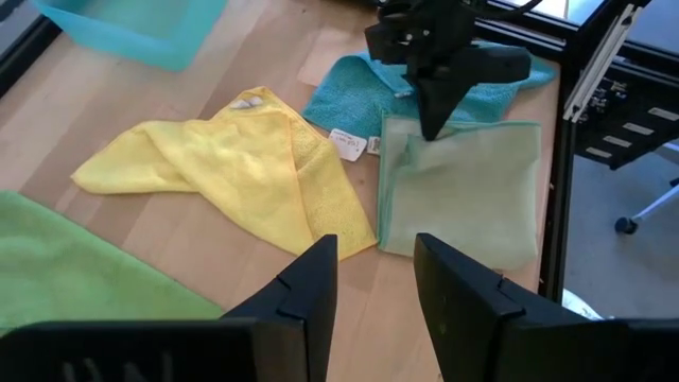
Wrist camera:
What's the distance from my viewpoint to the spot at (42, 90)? About 0.454 metres from the camera.
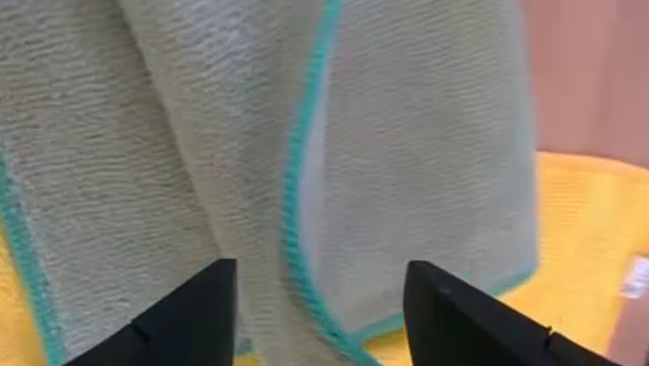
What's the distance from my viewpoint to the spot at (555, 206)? About 0.231 metres from the camera.
